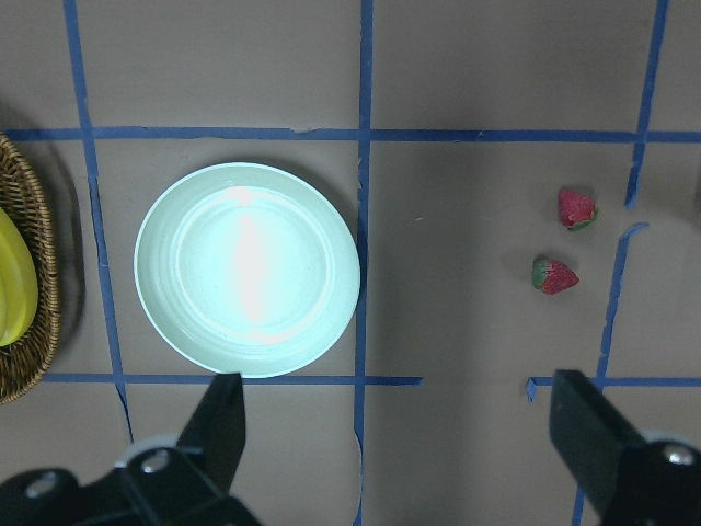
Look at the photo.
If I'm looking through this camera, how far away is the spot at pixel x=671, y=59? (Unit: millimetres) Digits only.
422

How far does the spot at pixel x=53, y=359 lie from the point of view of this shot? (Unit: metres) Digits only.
0.499

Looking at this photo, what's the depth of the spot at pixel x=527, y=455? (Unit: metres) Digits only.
0.533

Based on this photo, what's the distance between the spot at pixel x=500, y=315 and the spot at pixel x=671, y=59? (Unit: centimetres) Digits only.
25.9

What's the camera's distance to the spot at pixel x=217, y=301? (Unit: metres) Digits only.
0.474

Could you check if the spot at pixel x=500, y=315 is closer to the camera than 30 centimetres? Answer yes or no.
no

